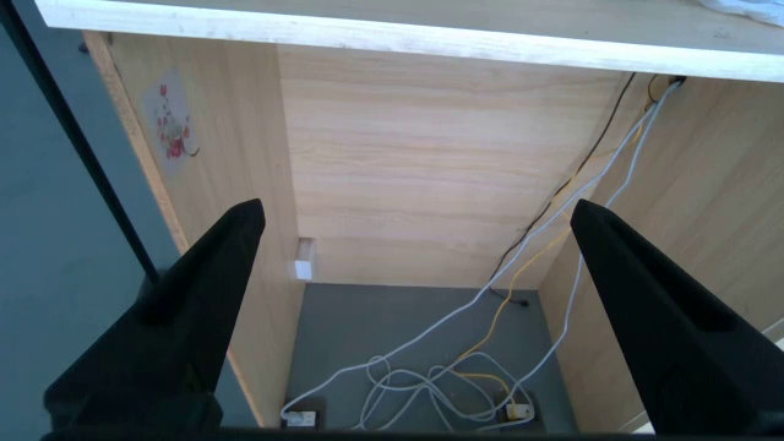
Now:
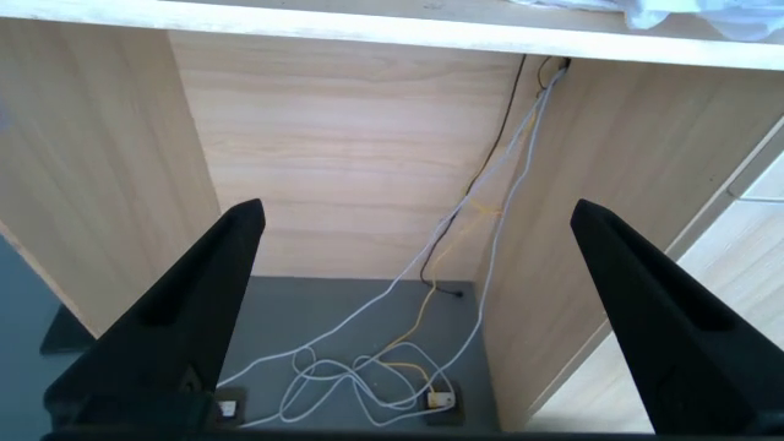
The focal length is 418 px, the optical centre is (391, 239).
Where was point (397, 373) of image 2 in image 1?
[473, 383]
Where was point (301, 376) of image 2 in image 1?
[379, 386]
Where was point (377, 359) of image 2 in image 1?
[452, 369]
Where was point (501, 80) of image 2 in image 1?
[606, 92]
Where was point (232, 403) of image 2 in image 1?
[311, 414]
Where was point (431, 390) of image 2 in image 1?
[512, 402]
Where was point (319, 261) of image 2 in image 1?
[386, 270]
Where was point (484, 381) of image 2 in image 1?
[560, 391]
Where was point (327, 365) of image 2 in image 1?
[403, 375]
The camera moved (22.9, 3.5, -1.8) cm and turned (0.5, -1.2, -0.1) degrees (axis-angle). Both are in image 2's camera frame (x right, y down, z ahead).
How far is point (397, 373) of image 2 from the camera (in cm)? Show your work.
Same point in image 1: (473, 383)
Lens distortion: small
Corrected for the turn = (473, 383) rotated by (-0.5, 1.2, 0.1) degrees = (482, 388)
Disparity in x = 482 − 397 = 85 px
Pixels from centre = 482 − 391 = 91 px
Depth = (focal length × move right − pixels from centre × move ahead) ÷ disparity = (418 × 22.9 − 91 × (-1.8)) ÷ 85 = (9572.2 − (-163.8)) ÷ 85 = 9736 ÷ 85 = 114.5 cm
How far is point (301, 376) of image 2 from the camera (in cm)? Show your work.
Same point in image 1: (379, 386)
Lens distortion: small
Corrected for the turn = (379, 386) rotated by (-0.5, 1.2, 0.1) degrees = (387, 390)
Disparity in x = 387 − 301 = 86 px
Pixels from centre = 387 − 391 = -4 px
Depth = (focal length × move right − pixels from centre × move ahead) ÷ disparity = (418 × 22.9 − (-4) × (-1.8)) ÷ 86 = (9572.2 − 7.2) ÷ 86 = 9565 ÷ 86 = 111.2 cm
